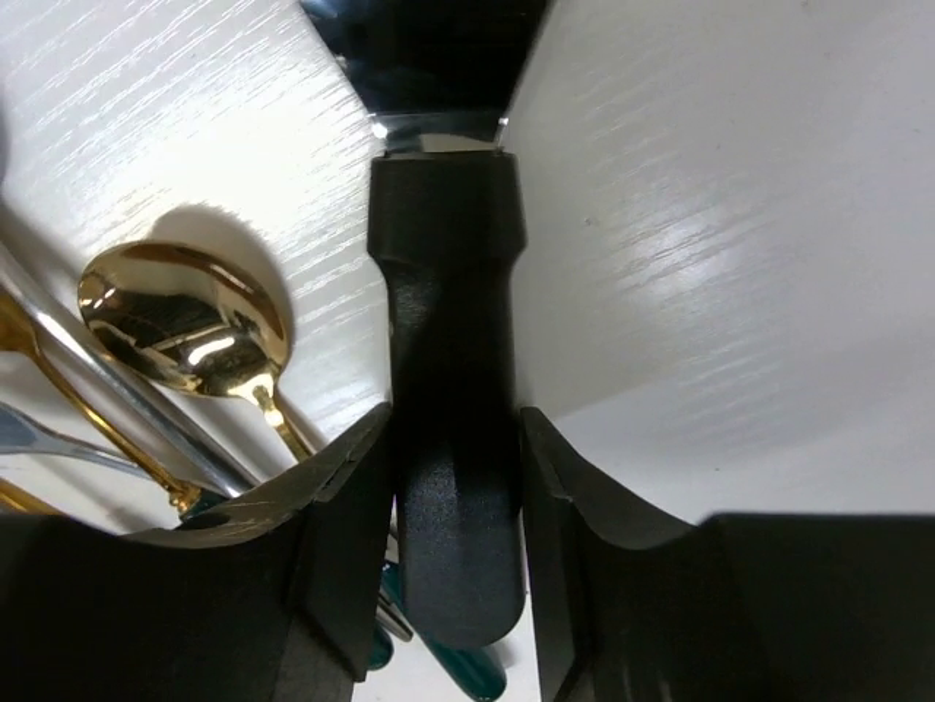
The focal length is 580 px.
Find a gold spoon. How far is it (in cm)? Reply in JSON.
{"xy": [183, 322], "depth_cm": 11.7}
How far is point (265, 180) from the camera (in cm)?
12.0
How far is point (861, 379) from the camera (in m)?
0.142
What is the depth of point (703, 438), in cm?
15.2
